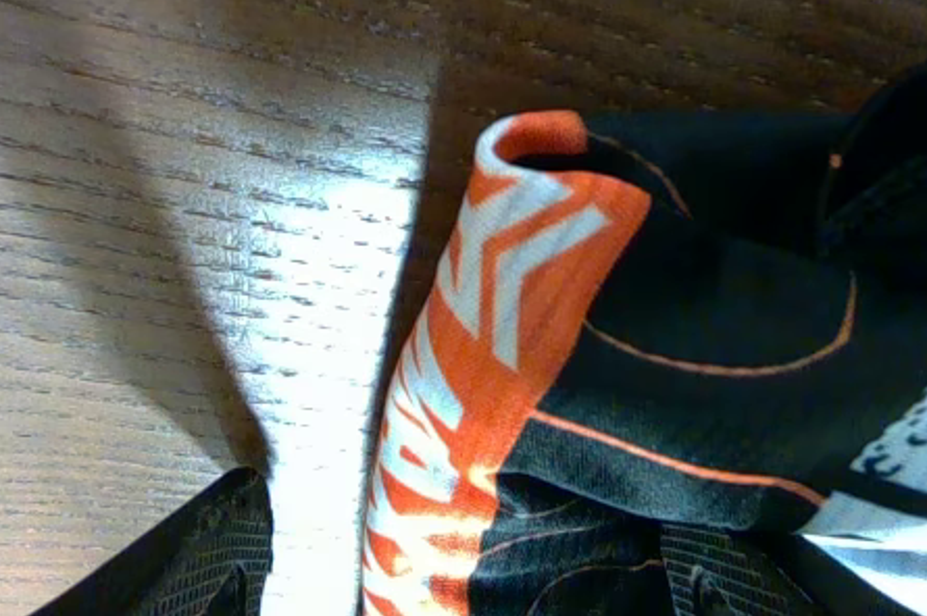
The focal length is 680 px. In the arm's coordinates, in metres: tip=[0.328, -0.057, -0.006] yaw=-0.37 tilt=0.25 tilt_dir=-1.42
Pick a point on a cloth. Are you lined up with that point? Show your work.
Cloth: at (757, 417)
Where the gripper would land: (460, 502)
Offset right in the picture ≈ 0.026 m
Offset up in the picture ≈ 0.036 m
Picture right, in the arm's axes = (cos(yaw), sin(yaw)) = (cos(-0.37), sin(-0.37)) = (0.932, -0.362)
Picture up, in the arm's axes = (-sin(yaw), cos(yaw)) = (0.362, 0.932)
Move = offset right × picture right + offset up × picture up = 0.026 × (0.932, -0.362) + 0.036 × (0.362, 0.932) = (0.037, 0.024) m
Target = tip + move = (0.328, -0.057) + (0.037, 0.024) = (0.365, -0.033) m
Length of the move = √(0.037² + 0.024²) = 0.044 m
Lined up (within 0.02 m)? 0.044 ≥ 0.02, so no
